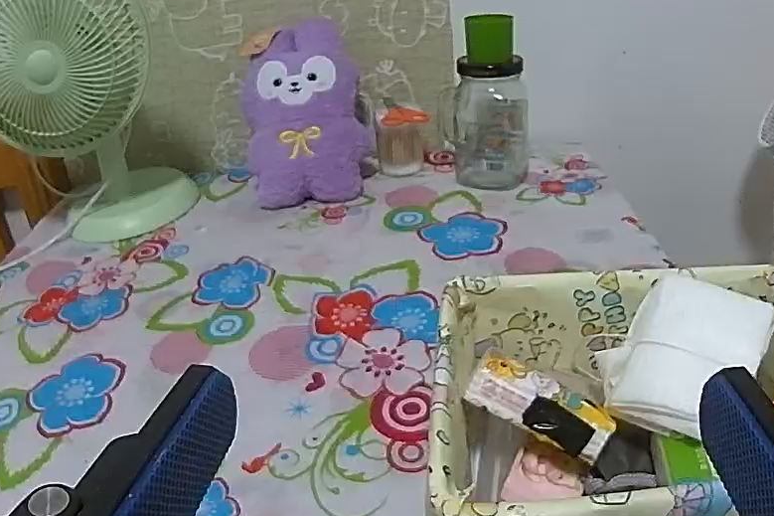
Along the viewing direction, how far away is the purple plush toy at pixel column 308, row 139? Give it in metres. 0.646 metres
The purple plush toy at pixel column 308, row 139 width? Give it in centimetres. 12.6 centimetres
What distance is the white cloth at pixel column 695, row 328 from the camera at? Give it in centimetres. 28.2 centimetres
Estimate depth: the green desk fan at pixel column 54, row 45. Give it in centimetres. 47.1 centimetres
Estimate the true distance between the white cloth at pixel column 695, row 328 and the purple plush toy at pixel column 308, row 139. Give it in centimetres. 47.9 centimetres
